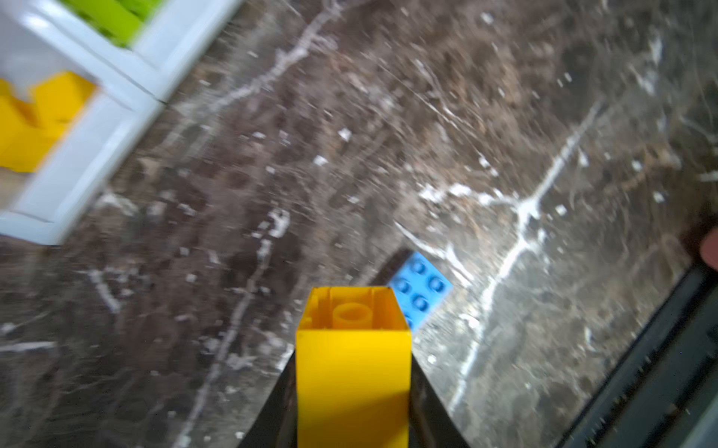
distance camera pixel 532,72
Answer in metres. 0.203 m.
In this picture, how far from the camera is pixel 277,247 in metres? 0.198 m.
Estimate the camera's range to pixel 629,389. Answer in metres. 0.179 m.
the camera and pixel 451,202 less than 0.5 m apart? (yes/no) Yes.
How much larger is the depth of pixel 130,244 than that of pixel 84,173 in metres? 0.030 m.
How much distance separates the camera from pixel 503,231 in metres? 0.193 m.
If you measured straight from pixel 532,72 to pixel 84,173 with a ruler, what would you get in metres? 0.340 m.
